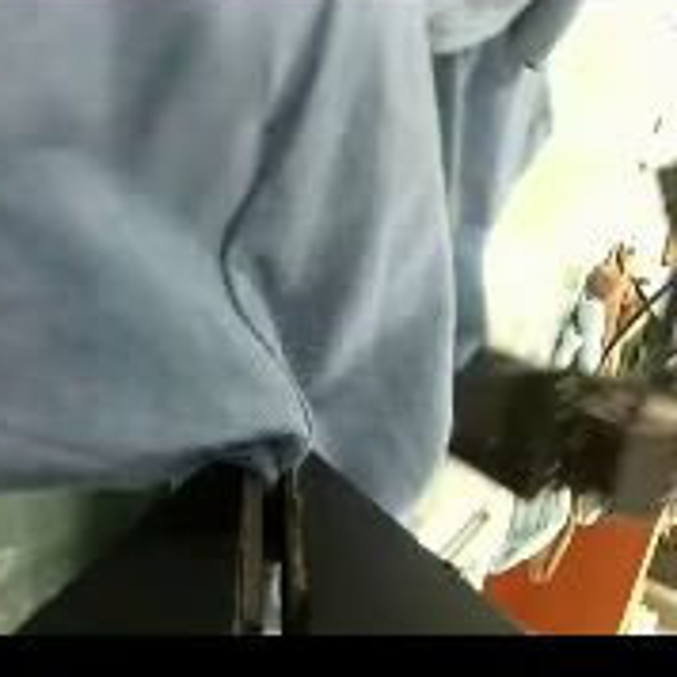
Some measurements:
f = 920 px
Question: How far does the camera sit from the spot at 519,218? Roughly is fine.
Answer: 60 centimetres

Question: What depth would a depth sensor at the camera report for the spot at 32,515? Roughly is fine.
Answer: 25 centimetres

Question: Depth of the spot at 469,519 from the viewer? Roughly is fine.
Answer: 73 centimetres

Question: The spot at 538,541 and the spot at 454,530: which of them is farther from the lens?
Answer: the spot at 538,541

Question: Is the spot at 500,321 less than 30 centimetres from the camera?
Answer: no

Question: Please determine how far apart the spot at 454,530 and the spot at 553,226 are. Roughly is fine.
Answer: 24 centimetres

